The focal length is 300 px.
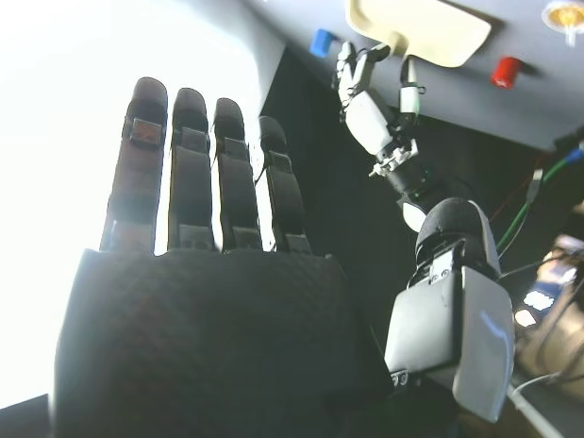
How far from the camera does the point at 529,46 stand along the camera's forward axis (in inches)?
14.89

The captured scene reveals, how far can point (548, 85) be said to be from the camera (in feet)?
1.445

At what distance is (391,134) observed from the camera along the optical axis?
44.9 cm

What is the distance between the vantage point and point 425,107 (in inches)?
29.66

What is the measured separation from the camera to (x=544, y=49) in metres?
0.371

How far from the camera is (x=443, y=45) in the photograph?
17.67 inches

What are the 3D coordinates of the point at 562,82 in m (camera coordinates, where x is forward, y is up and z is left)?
(0.419, 0.199, -0.394)

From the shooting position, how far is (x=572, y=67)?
0.378m

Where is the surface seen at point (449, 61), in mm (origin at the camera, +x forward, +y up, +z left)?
(469, 246, -247)

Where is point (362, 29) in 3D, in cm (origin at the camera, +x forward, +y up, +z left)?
(46.4, 28.9, -10.8)

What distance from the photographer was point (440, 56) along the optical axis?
0.475m

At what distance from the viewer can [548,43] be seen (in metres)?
0.358
